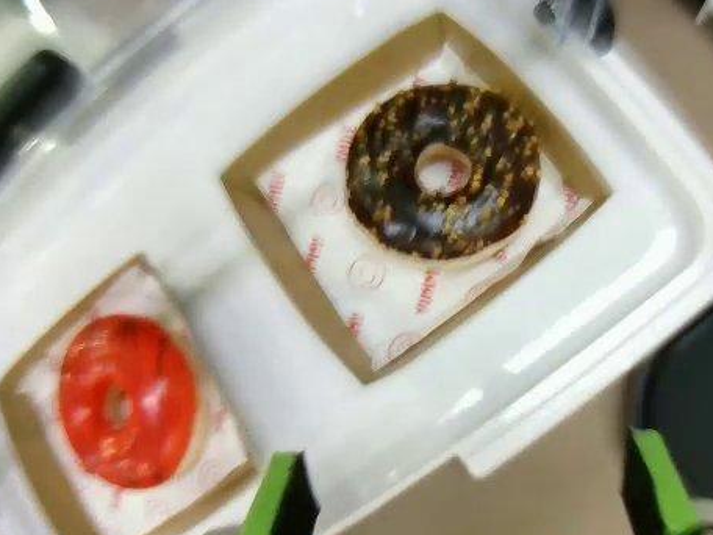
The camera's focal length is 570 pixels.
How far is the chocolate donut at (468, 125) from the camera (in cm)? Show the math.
Real span ≈ 9.0 cm
Edge pixels: (349, 154), (536, 189)
Apparent span = √((536 − 349)² + (189 − 154)²) = 190 px
Depth = focal length × real span ÷ apparent span = 570 × 9.0 ÷ 190 = 27.0 cm
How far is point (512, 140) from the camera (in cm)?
25.2
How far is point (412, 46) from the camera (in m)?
0.28
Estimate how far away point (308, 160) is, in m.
0.29
